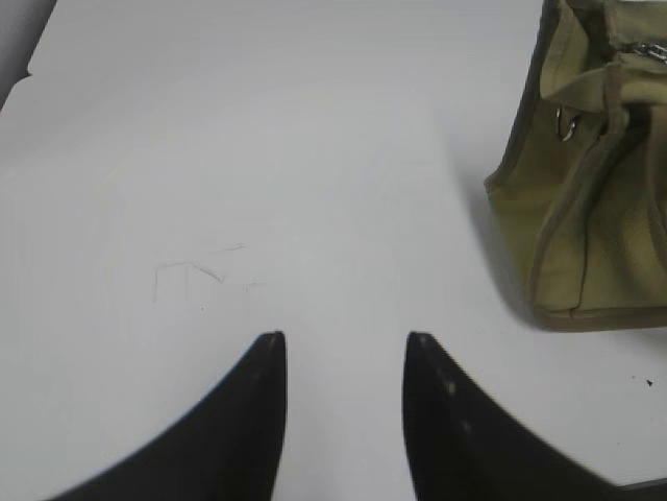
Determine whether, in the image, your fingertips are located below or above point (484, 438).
above
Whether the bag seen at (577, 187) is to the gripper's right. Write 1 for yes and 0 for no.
1
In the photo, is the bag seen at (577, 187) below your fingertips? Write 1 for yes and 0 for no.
0
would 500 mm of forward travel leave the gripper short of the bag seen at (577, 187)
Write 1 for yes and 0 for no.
0
